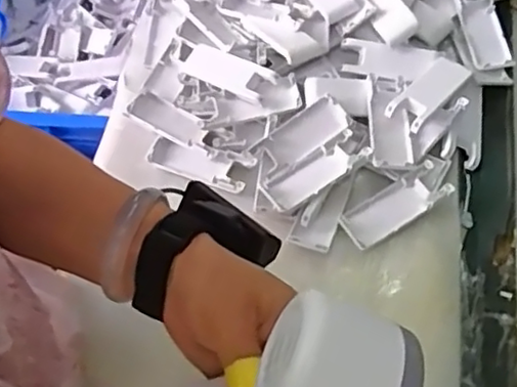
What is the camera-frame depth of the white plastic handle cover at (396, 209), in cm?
56.9
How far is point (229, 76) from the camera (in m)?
0.637
